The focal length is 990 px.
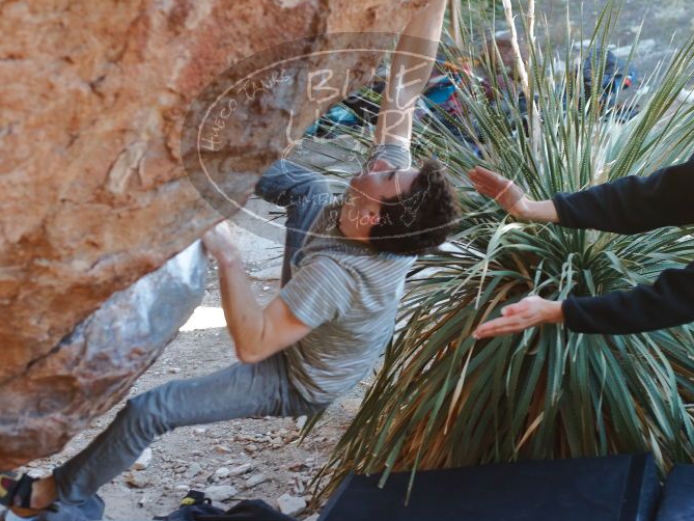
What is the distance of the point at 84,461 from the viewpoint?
2530 mm

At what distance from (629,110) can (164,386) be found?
2.06m

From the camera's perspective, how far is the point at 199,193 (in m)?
1.99

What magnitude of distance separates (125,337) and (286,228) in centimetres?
51

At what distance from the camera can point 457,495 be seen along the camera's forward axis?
278 centimetres

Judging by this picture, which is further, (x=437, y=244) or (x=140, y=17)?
(x=437, y=244)

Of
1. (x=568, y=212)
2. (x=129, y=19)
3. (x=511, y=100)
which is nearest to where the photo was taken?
(x=129, y=19)

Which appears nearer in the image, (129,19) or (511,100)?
(129,19)

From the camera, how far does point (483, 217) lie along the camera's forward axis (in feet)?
10.6

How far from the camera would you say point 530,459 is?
292 cm

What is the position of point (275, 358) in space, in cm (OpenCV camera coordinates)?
(-18, 25, 249)

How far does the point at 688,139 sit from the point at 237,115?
1.88 meters

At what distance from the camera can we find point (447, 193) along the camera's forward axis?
7.28 feet

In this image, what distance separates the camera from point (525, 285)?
3100 millimetres

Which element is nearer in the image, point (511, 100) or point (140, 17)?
point (140, 17)

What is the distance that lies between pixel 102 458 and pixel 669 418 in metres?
1.61

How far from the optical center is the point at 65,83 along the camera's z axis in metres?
1.68

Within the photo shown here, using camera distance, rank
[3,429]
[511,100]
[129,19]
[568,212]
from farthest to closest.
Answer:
[511,100] > [568,212] > [3,429] > [129,19]

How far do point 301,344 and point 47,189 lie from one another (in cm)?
86

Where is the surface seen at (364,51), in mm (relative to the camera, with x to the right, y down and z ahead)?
(38, -447, 2120)

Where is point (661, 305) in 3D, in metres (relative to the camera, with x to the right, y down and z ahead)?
(0.74, 0.11, 2.32)

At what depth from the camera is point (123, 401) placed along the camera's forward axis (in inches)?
175

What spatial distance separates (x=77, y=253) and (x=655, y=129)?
7.30 feet
